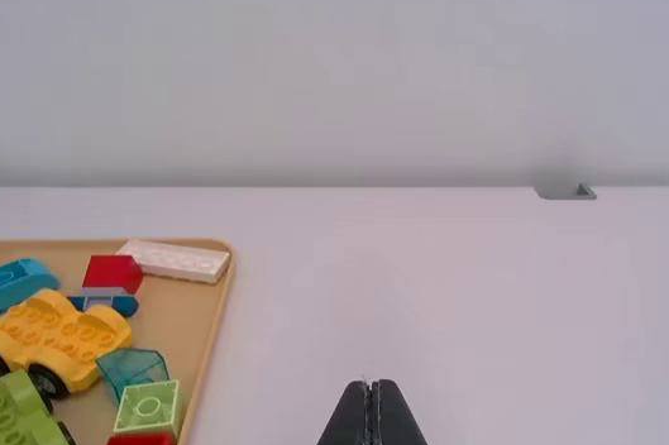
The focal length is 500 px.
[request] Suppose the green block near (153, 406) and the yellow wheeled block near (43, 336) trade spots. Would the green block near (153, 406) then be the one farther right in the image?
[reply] no
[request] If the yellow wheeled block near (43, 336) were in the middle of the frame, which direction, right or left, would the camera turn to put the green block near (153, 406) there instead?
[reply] right
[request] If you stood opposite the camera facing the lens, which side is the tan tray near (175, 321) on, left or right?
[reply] right
